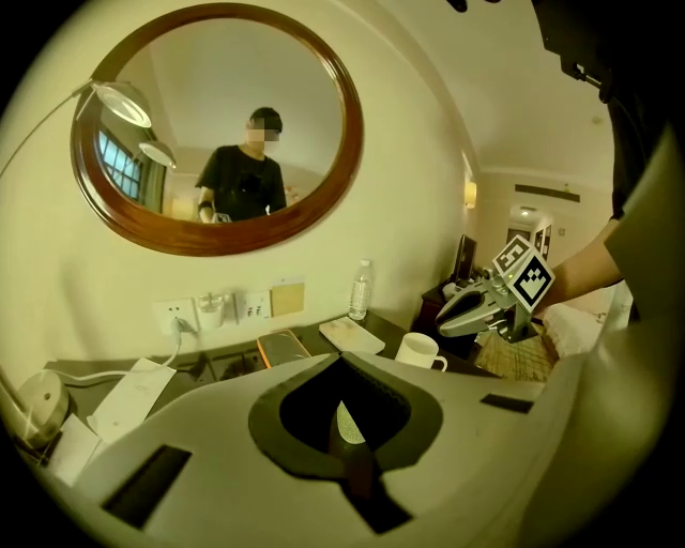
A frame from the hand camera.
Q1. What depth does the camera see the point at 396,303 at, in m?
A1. Maybe 0.916 metres.

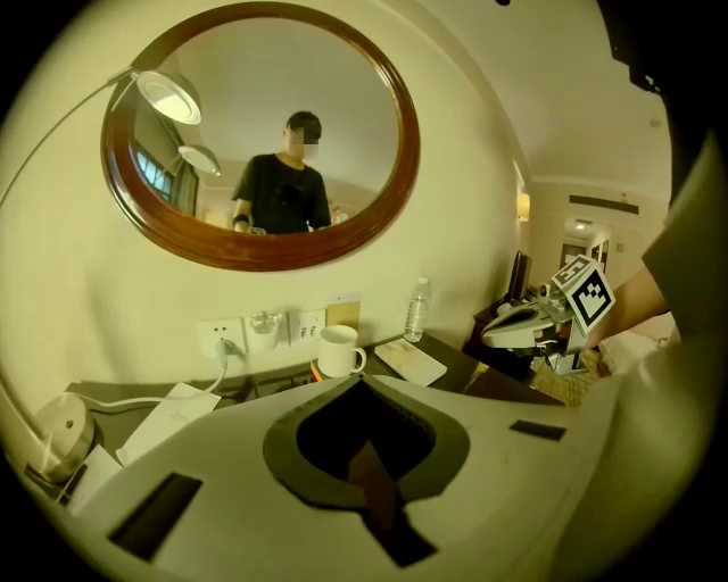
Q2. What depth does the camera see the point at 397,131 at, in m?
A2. Maybe 0.406 metres.

